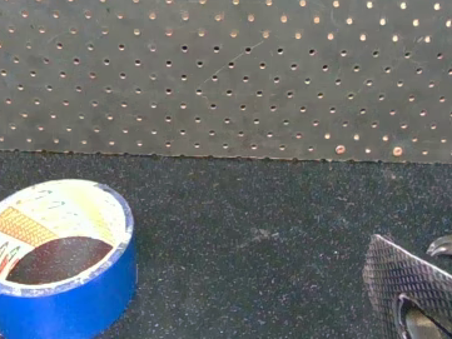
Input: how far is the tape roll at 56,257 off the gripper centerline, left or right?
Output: For the tape roll at 56,257: 89 millimeters left.
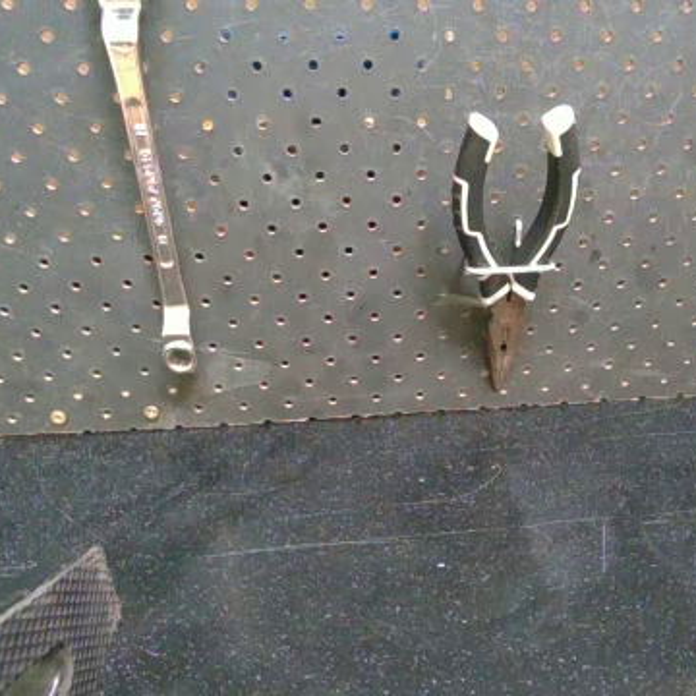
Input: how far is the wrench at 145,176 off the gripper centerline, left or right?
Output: For the wrench at 145,176: 130 millimeters left.
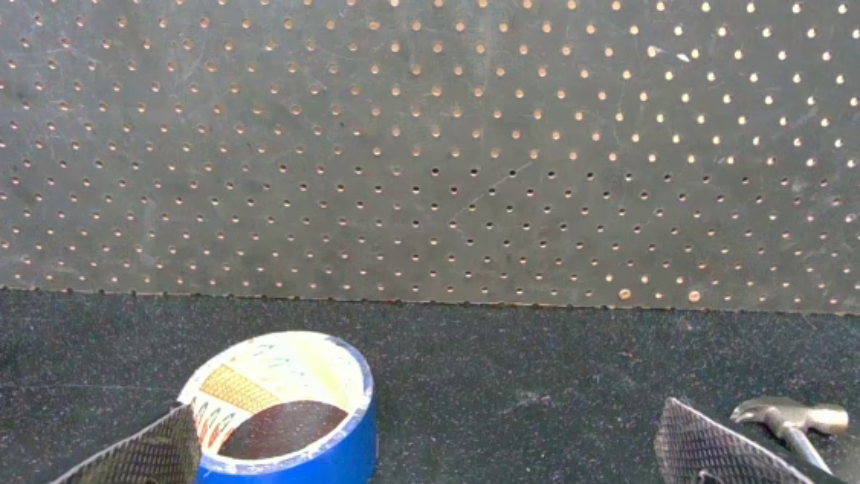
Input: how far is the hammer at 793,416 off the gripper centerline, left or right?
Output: For the hammer at 793,416: 195 millimeters right.
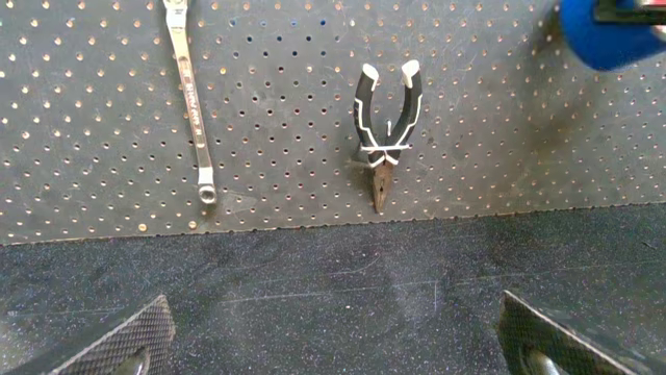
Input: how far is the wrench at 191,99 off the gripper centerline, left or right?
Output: For the wrench at 191,99: 128 millimeters left.
